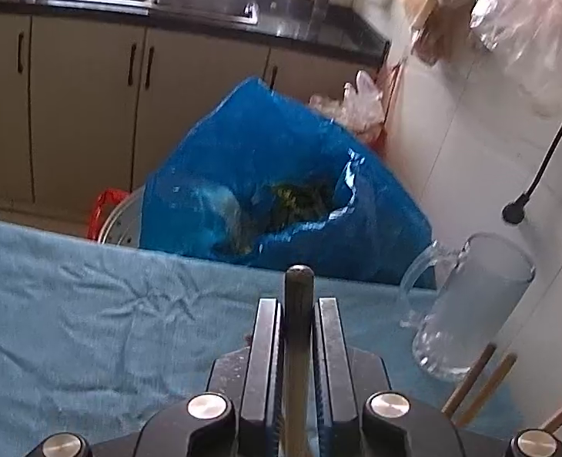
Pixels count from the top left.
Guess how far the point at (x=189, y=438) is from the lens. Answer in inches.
2.8 in

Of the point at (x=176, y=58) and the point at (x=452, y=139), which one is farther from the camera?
the point at (x=176, y=58)

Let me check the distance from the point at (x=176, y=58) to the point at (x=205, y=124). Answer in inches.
28.0 in

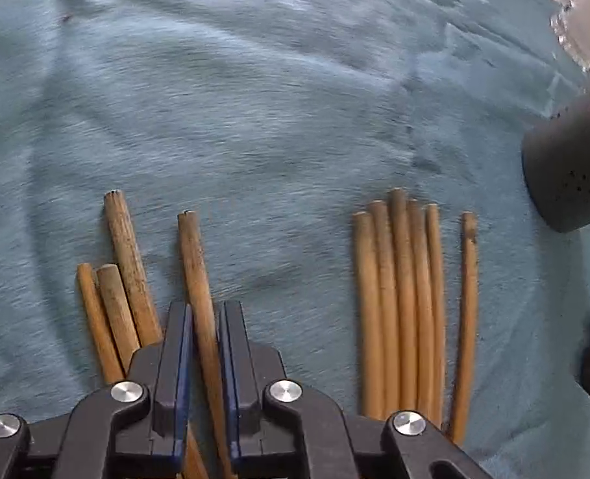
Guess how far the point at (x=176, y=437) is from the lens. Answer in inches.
2.8 in

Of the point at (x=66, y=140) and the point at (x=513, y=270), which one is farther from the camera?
the point at (x=513, y=270)

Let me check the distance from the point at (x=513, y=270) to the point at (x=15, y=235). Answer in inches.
9.3 in

